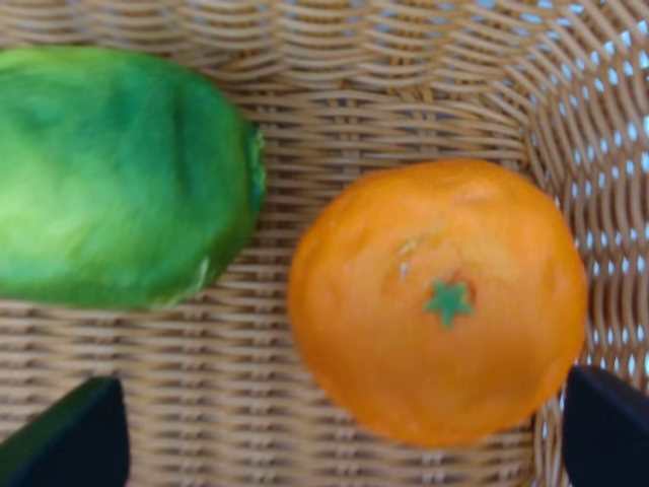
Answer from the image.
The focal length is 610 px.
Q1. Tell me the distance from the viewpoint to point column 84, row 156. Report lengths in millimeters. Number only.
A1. 131

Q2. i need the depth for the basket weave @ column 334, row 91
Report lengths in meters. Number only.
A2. 0.20

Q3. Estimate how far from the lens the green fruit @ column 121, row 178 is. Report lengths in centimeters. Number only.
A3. 13

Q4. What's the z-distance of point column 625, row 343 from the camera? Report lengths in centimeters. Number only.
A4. 17

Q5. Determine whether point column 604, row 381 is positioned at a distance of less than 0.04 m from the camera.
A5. No.

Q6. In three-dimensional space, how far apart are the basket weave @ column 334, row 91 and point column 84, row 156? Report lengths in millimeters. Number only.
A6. 90

